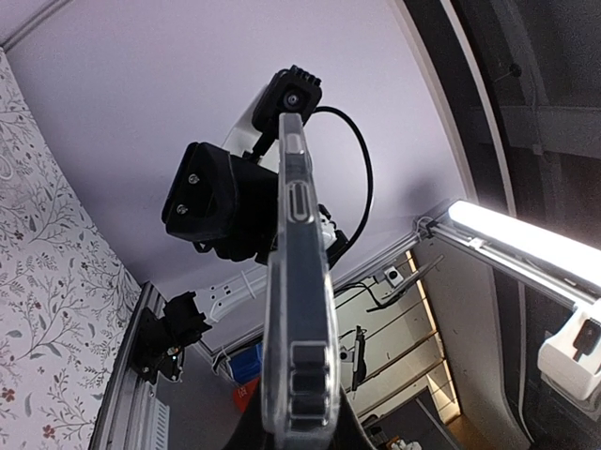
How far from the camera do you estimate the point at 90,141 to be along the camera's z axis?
0.617 metres

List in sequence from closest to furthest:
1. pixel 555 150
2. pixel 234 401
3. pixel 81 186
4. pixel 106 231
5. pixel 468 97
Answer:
1. pixel 81 186
2. pixel 106 231
3. pixel 234 401
4. pixel 555 150
5. pixel 468 97

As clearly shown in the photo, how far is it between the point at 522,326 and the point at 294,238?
11.725ft

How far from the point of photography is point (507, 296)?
287.6 centimetres

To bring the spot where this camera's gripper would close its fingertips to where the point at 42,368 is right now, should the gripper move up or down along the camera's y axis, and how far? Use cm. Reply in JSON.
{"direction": "down", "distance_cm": 13.3}

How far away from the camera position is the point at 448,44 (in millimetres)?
2069

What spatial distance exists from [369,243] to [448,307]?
159.90 inches

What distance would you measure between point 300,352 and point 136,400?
529 mm

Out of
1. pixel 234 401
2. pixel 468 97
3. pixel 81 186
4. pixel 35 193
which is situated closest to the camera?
pixel 35 193

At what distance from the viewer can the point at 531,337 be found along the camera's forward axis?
263.1 cm

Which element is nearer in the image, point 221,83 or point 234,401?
point 221,83

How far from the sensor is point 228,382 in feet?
2.719

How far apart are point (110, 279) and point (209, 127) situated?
1.303 ft

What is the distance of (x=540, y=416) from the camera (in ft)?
9.905

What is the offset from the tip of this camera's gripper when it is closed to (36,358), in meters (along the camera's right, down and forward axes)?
(-0.325, 0.120, 0.186)

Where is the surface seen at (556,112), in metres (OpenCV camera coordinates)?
(1.753, -0.737, 1.596)

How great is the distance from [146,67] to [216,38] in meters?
0.172

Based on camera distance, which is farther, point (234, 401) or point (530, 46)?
point (530, 46)

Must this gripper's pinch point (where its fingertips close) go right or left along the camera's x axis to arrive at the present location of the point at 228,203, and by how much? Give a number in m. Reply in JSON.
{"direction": "left", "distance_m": 0.034}

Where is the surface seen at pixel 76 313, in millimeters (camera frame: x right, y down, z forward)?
(-353, 148, 413)

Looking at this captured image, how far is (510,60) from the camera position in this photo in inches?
69.43

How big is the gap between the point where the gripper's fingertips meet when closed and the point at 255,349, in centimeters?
88.3

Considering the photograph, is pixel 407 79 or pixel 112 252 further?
pixel 407 79

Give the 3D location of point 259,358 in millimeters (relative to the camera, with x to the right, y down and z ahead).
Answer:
(-113, 409, 885)

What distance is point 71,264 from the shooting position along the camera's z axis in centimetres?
46.7

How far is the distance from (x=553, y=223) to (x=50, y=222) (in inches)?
118.09

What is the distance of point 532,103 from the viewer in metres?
1.773
